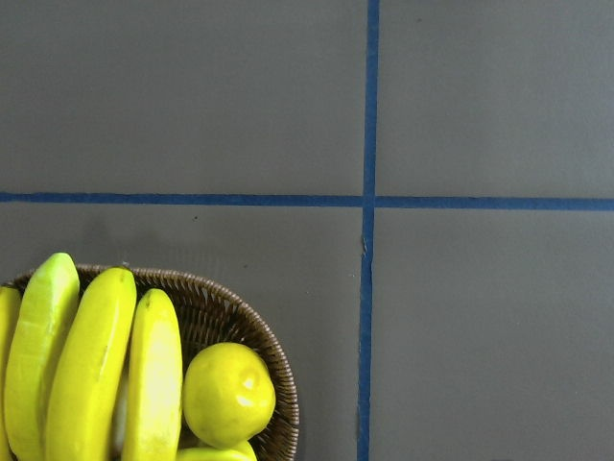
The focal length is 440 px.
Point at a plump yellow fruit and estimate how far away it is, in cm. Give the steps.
Position in the image: (228, 391)
Edges: (209, 347), (242, 440)
Apparent span = √((242 - 209)² + (440 - 347)²) = 99 px
Actual span ≈ 7.3 cm
Distance = focal length × actual span / apparent span = 440 × 7.3 / 99 = 32.4 cm
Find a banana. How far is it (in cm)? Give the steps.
Position in the image: (50, 302)
Edges: (11, 349), (57, 360)
Apparent span = √((57 - 11)² + (360 - 349)²) = 47 px
Actual span ≈ 3.5 cm
Distance = focal length × actual span / apparent span = 440 × 3.5 / 47 = 32.8 cm
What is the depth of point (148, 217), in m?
0.417
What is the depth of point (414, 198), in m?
0.383
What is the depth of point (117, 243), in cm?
42.1
